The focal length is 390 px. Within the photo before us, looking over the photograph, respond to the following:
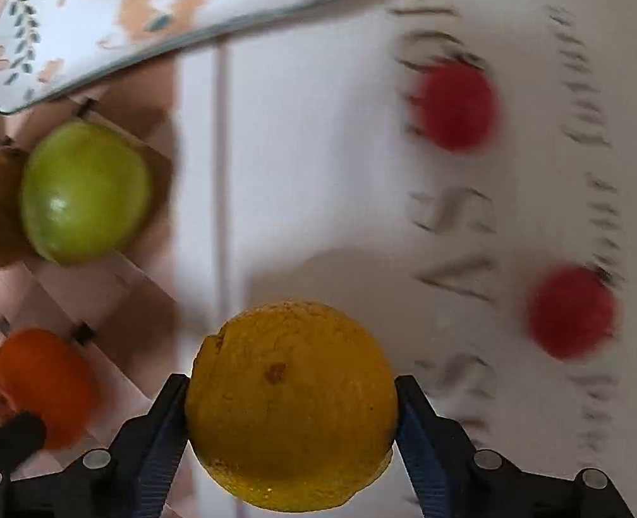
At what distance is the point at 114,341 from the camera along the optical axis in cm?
16.8

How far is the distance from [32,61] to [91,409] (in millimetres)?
217

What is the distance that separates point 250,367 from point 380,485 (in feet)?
0.305

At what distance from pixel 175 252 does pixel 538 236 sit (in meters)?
0.146

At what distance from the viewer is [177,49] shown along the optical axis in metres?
0.162

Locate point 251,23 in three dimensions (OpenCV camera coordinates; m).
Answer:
(-0.023, -0.087, 0.123)

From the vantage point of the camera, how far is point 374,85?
0.142 meters

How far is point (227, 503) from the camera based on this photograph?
0.154 meters

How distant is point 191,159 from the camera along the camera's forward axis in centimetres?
15.8

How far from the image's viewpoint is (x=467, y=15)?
0.436 feet

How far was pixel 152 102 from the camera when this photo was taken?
164 millimetres

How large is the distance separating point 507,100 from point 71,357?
0.219 meters

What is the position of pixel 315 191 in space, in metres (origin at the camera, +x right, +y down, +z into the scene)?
(-0.001, -0.026, 0.146)

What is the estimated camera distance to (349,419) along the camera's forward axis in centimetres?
8.7

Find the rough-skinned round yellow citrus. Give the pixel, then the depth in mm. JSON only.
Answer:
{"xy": [290, 404], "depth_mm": 85}

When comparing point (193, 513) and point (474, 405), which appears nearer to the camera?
point (474, 405)

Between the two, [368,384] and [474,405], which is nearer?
[368,384]
